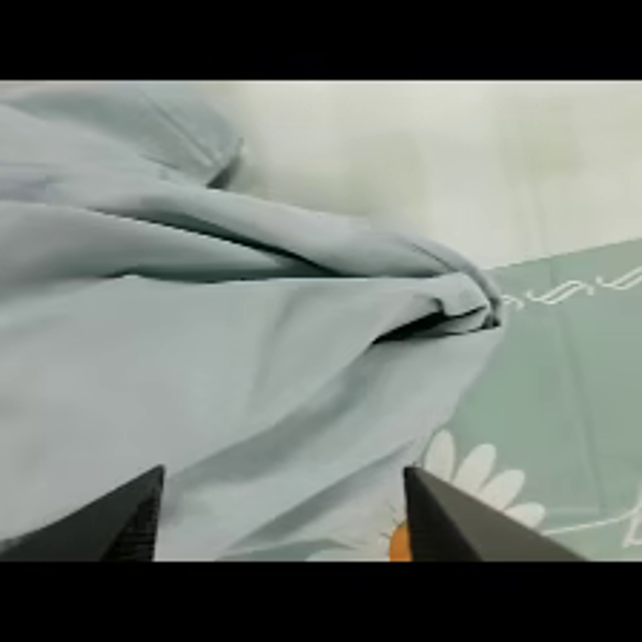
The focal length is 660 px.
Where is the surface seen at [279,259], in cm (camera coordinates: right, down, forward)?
(0.0, -4.9, 32.9)

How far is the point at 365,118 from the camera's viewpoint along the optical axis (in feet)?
1.13

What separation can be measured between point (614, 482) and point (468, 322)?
107mm

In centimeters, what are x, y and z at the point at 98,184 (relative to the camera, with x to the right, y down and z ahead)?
(-9.2, -8.8, 33.8)

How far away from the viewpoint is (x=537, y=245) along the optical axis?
33.7 centimetres

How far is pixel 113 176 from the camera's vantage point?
341 millimetres

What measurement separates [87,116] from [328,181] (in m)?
0.13

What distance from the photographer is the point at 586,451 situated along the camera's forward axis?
330mm

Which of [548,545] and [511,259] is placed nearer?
[548,545]

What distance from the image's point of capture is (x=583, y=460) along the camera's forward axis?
0.33 meters

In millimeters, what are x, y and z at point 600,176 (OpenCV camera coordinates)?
(163, -92, 335)

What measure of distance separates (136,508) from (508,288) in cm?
24.3

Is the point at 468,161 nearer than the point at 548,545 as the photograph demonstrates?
No

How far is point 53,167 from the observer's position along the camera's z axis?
1.124 feet

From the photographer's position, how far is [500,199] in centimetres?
33.9

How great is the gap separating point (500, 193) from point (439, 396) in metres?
0.11

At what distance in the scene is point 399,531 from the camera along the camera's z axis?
32.8cm

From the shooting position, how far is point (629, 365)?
0.33 m

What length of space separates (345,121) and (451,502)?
0.792 ft

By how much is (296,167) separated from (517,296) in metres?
0.13

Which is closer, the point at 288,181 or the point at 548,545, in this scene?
the point at 548,545
